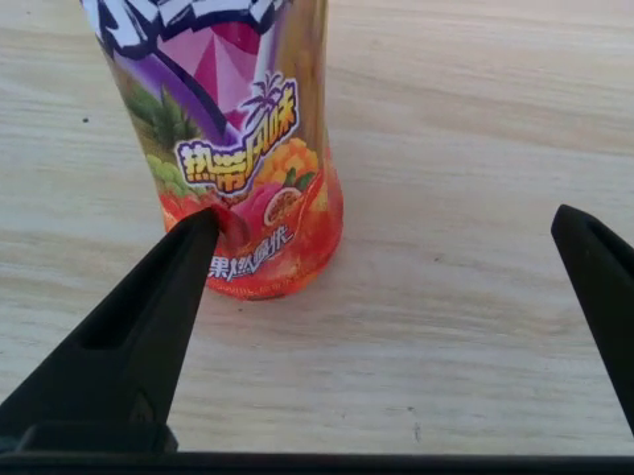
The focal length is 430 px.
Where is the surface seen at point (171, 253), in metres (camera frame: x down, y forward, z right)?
(0.004, 0.104, -0.034)

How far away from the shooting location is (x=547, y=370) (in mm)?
155

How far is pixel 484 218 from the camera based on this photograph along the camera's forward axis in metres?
0.195

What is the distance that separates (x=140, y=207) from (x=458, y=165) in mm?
156

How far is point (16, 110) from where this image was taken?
249 mm

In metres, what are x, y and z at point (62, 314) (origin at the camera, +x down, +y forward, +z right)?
(0.030, 0.177, -0.099)

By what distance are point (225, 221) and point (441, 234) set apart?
0.103 meters

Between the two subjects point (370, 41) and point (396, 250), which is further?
point (370, 41)

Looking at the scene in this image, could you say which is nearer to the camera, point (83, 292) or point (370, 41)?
point (83, 292)

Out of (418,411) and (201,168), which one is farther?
(418,411)

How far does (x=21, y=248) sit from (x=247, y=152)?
0.139 m

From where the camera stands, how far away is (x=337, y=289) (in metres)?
0.177

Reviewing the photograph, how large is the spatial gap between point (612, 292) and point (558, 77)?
0.733 ft

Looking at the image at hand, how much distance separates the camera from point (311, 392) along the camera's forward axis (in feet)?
0.509

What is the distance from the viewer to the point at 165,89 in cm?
9.7

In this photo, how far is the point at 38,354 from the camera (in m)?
0.168

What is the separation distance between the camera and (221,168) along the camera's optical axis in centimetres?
11.5

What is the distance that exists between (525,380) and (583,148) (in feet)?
0.466

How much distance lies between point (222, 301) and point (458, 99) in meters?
0.175

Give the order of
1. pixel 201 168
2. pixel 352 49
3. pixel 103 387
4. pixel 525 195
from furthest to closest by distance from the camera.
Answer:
pixel 352 49
pixel 525 195
pixel 201 168
pixel 103 387

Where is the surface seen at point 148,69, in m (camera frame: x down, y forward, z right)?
(-0.036, 0.094, -0.035)

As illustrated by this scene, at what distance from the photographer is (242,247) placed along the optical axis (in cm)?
14.1

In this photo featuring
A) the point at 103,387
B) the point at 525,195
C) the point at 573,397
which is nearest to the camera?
the point at 103,387
